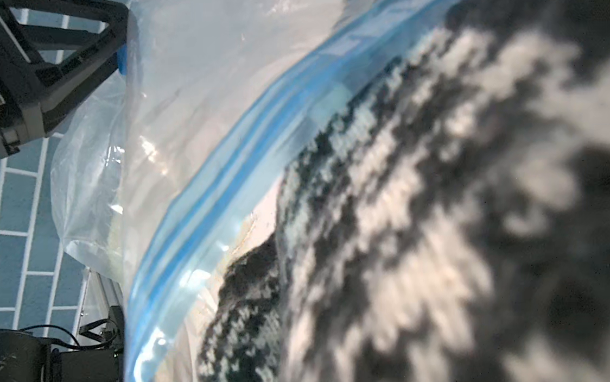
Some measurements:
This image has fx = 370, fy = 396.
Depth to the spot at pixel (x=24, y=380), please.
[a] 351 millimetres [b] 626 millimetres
[a] 351 millimetres
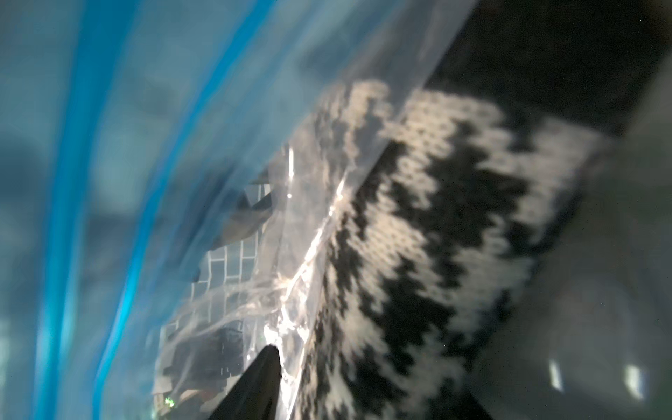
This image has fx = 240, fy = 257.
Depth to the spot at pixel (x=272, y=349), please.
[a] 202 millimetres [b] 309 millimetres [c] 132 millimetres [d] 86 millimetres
[d] 86 millimetres
